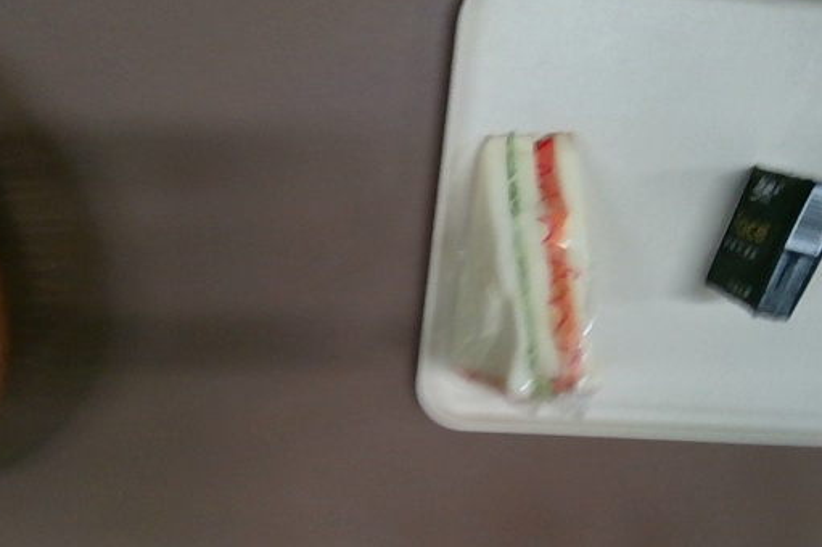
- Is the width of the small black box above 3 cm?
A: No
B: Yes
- B
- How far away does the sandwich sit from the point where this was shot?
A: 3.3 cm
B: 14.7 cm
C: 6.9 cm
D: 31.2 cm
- D
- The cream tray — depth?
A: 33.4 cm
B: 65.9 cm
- A
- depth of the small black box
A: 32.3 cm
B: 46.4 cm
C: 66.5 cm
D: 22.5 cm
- A
